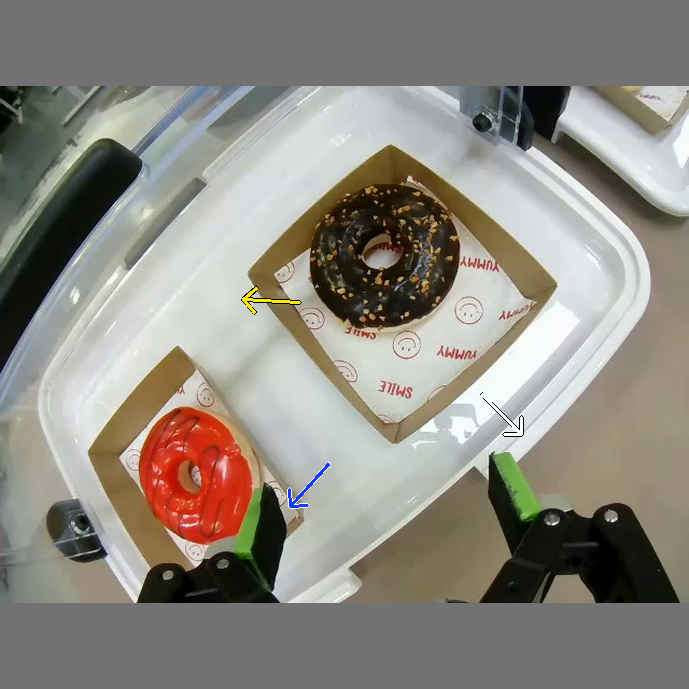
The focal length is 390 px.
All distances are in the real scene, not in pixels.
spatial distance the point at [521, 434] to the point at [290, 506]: 14.8 cm
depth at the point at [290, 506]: 23.6 cm
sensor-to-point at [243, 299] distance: 27.1 cm
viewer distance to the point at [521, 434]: 20.1 cm
